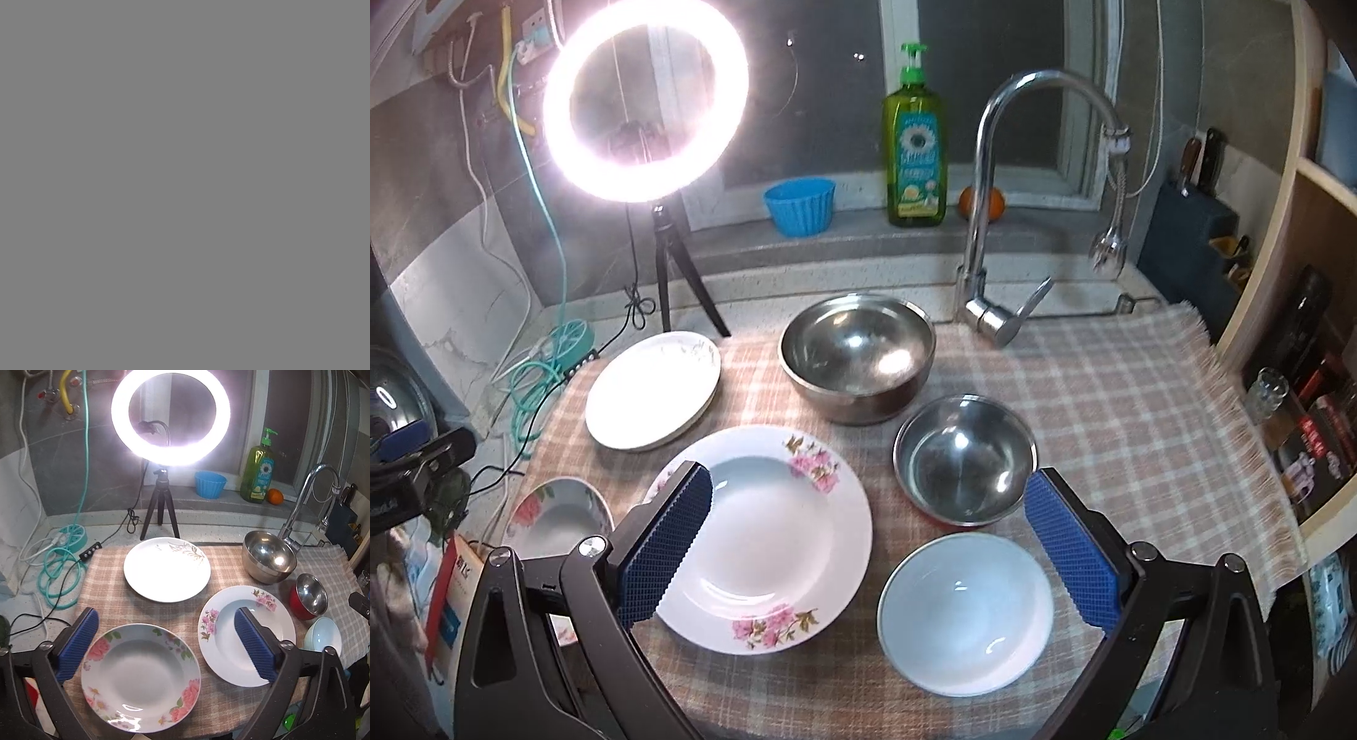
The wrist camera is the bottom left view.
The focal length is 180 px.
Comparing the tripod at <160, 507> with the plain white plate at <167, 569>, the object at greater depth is the tripod.
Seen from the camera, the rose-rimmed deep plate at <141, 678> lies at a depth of 22 centimeters.
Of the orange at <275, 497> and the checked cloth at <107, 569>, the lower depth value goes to the checked cloth.
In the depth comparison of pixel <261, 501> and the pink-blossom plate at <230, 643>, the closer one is the pink-blossom plate at <230, 643>.
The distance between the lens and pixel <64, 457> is 36 centimeters.
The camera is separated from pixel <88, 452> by 38 centimeters.
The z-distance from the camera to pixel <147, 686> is 21 centimeters.
